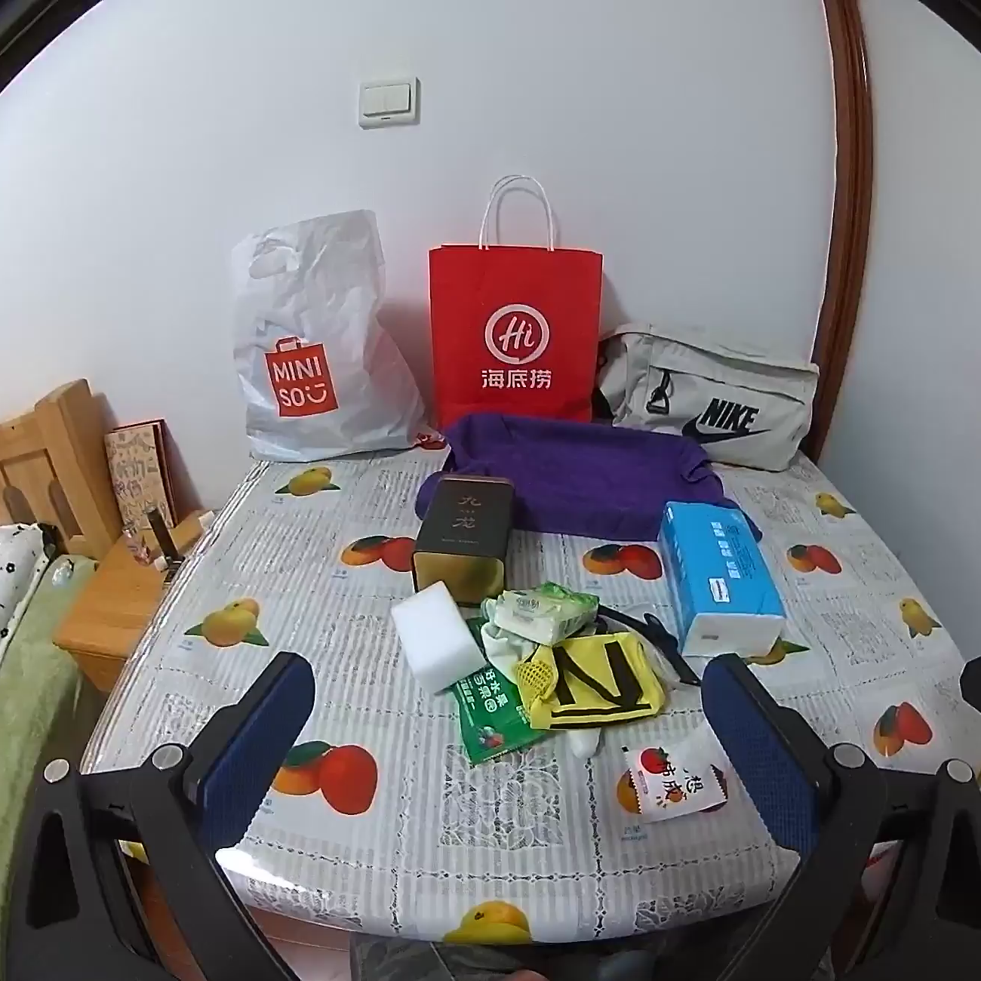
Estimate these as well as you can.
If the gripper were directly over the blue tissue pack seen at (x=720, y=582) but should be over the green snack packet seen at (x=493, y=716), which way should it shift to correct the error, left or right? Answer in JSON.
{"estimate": "left"}
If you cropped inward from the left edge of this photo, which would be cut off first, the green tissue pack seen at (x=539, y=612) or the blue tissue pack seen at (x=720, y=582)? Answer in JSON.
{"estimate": "the green tissue pack"}
